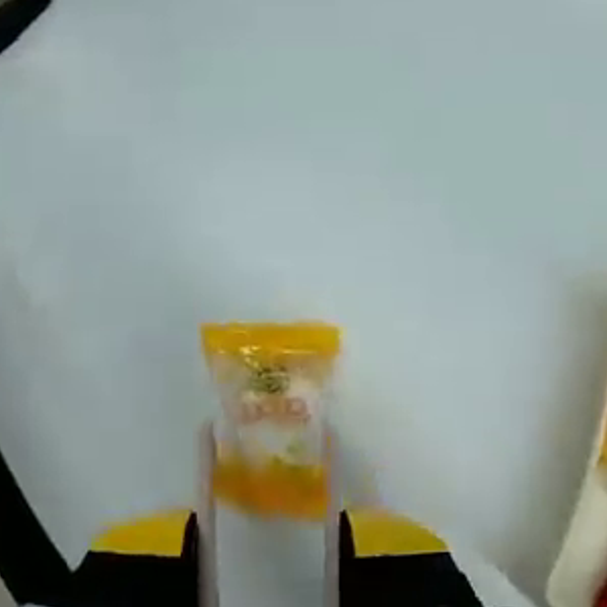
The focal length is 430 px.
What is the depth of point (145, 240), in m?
0.206
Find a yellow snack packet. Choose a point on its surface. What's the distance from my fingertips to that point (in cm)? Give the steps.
Where the fingertips would meet: at (304, 489), depth ≈ 12.8 cm
Yellow snack packet: at (273, 368), depth ≈ 16.0 cm
Forward = object depth − fingertip depth = 16.0 − 12.8 = 3.2 cm
Right of the fingertips ≈ -1.0 cm
Down from the fingertips ≈ -3.5 cm
Distance = √(forward² + right² + down²) = √(3.2² + (-1.0)² + (-3.5)²) = 4.8 cm
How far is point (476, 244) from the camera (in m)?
0.159
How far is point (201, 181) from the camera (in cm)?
20.4
